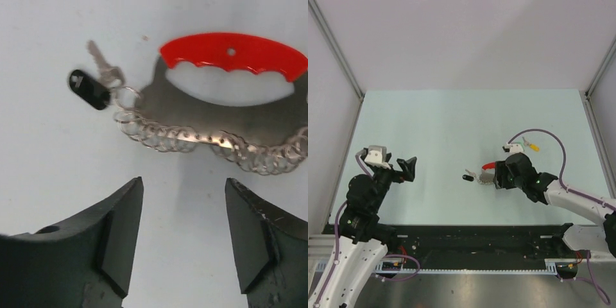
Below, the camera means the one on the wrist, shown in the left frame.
For the black-headed key located at (88, 88), is its width over 40 mm?
A) Yes
B) No
B
Work out how far the black-headed key located at (88, 88) is from the camera's viewpoint.
A) 337 mm
B) 225 mm
C) 150 mm
D) 100 mm
B
